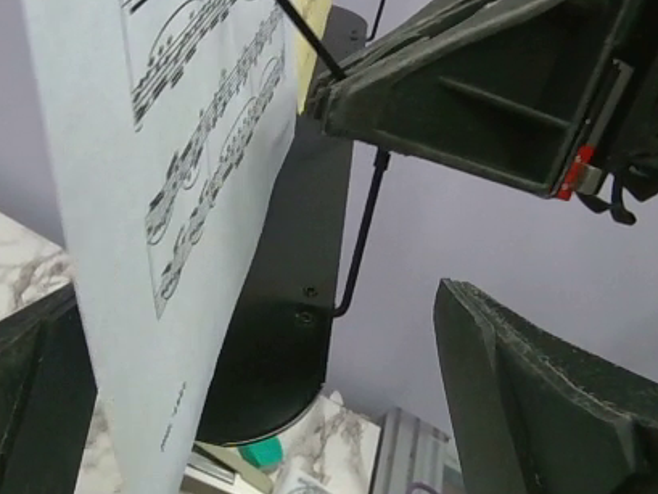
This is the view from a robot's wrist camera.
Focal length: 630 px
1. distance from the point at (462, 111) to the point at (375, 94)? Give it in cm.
My estimate is 3.2 centimeters.
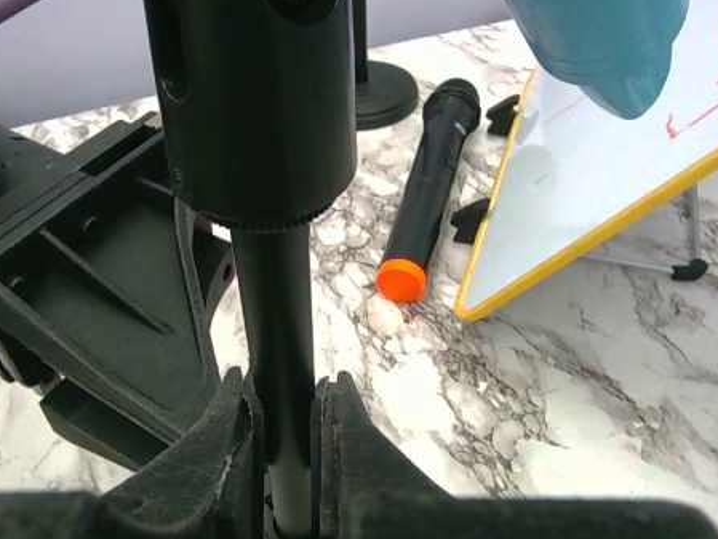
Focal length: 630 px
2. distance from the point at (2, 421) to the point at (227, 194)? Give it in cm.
My estimate is 36.7 centimeters.
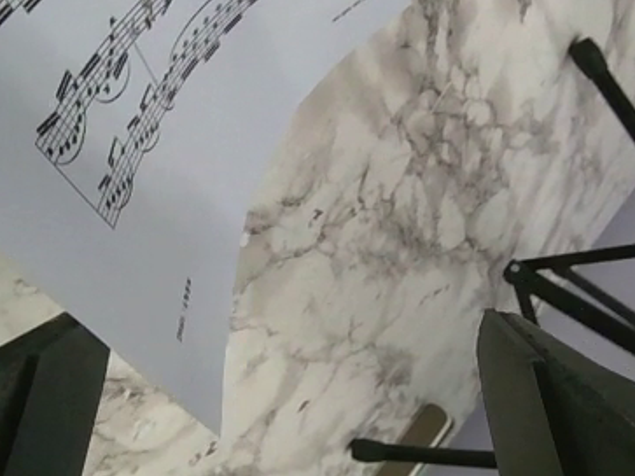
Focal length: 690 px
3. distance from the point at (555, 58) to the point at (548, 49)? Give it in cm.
My estimate is 2.3 centimeters.
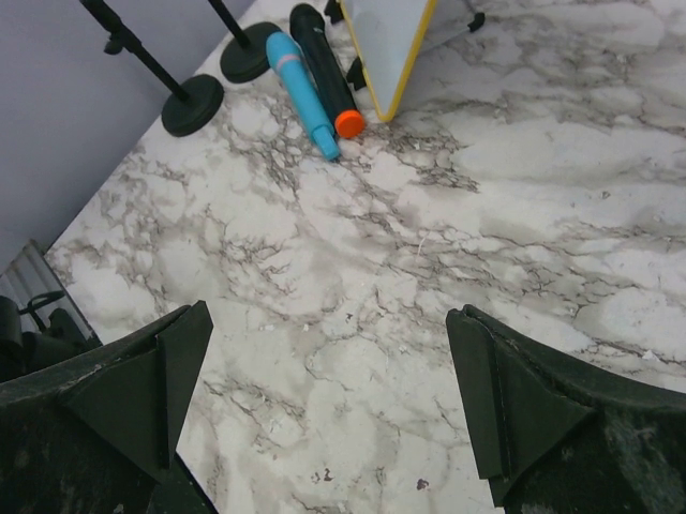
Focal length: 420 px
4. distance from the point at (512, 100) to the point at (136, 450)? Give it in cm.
My estimate is 44.3 centimeters.
